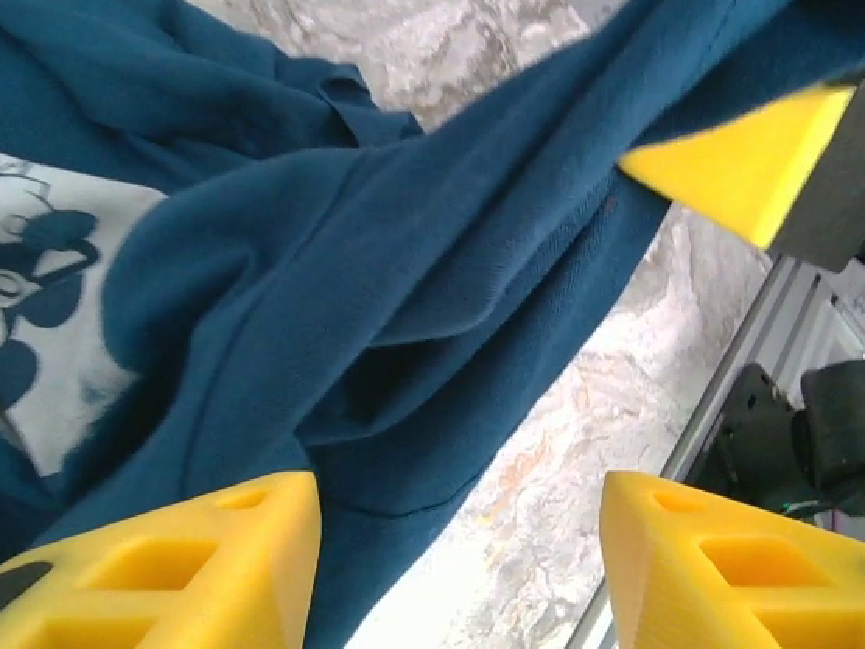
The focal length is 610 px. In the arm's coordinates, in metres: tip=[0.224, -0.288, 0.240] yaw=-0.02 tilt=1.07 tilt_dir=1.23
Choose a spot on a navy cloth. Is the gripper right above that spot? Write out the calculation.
Navy cloth: at (338, 291)
Going straight down, the gripper lands at: (198, 586)
Error right in the image ≈ -0.019 m (as if seen from straight overhead; perspective puts the point's pixel right of the landing spot)
Error up in the image ≈ 0.039 m
Image right, in the arm's axes = (cos(yaw), sin(yaw)) = (cos(-0.02), sin(-0.02)) = (1.000, -0.020)
Image up, in the arm's axes = (-sin(yaw), cos(yaw)) = (0.020, 1.000)
Move = error right × image right + error up × image up = -0.019 × (1.000, -0.020) + 0.039 × (0.020, 1.000) = (-0.018, 0.039) m
New position = tip + move = (0.224, -0.288) + (-0.018, 0.039) = (0.206, -0.249) m
Length of the move = √((-0.018)² + 0.039²) = 0.043 m
Lined up (within 0.02 m)? 0.043 ≥ 0.02, so no
